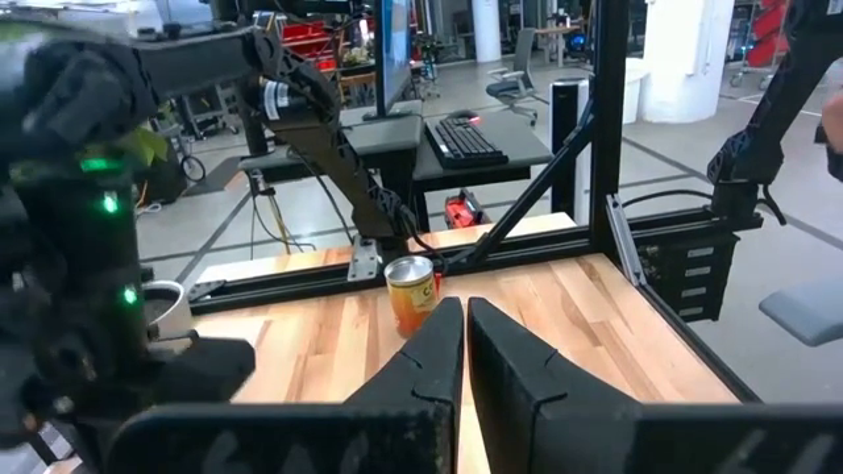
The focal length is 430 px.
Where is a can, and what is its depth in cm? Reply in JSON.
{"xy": [411, 281], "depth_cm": 56.5}
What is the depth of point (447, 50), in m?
5.601
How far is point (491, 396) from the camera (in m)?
0.078
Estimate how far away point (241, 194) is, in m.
4.142
